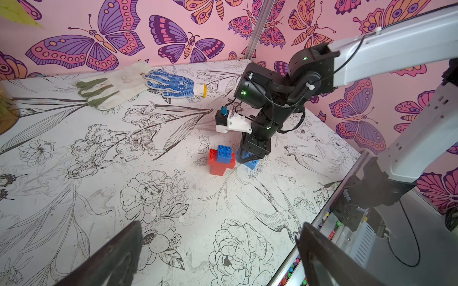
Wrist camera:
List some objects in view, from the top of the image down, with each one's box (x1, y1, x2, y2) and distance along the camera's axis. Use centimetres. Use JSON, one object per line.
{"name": "beige and green glove", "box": [76, 61, 151, 110], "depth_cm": 47.6}
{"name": "blue glove", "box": [144, 69, 207, 98], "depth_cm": 57.6}
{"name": "blue toy block", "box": [216, 145, 232, 164], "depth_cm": 36.1}
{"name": "red toy block", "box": [208, 149, 235, 176], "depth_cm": 38.8}

